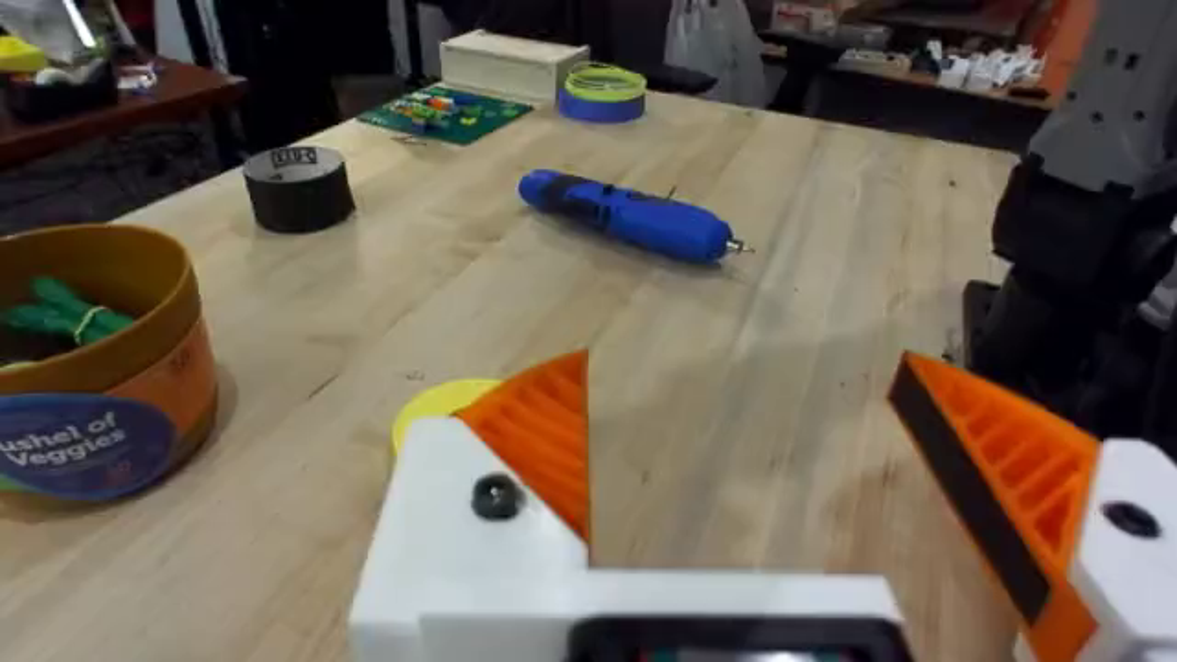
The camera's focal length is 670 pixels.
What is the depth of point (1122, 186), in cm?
33.5
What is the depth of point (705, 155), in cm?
78.3
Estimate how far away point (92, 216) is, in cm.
245.2
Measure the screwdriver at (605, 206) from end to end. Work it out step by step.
True span ≈ 21.2 cm
Edge pixels: (523, 179), (741, 251)
Span in pixels = √((741 − 523)² + (251 − 179)²) = 230 px
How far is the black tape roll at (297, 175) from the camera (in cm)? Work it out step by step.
True span ≈ 8.1 cm
Edge pixels: (252, 201), (346, 177)
Span in pixels = √((346 − 252)² + (201 − 177)²) = 97 px
Depth = focal length × true span / span in pixels = 670 × 8.1 / 97 = 55.9 cm
